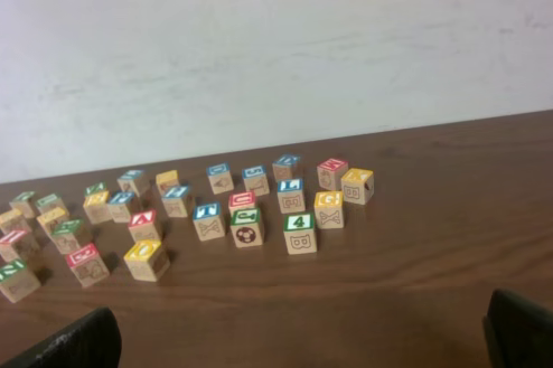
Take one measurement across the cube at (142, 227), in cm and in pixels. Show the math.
Physical size ~ 3.5 cm
Endpoints: (129, 231), (159, 223)
Size in the image = sqrt((159 - 129)**2 + (231 - 223)**2) = 31 px
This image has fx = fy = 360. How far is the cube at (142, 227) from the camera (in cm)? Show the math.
Depth = focal length * physical size / size in the image = 360 * 3.5 / 31 = 40.6 cm
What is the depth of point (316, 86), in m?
0.573
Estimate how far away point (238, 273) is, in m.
0.367
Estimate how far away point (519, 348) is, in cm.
8.0
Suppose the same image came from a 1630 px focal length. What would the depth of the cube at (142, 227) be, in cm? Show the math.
Depth = focal length * physical size / size in the image = 1630 * 3.5 / 31 = 184.0 cm
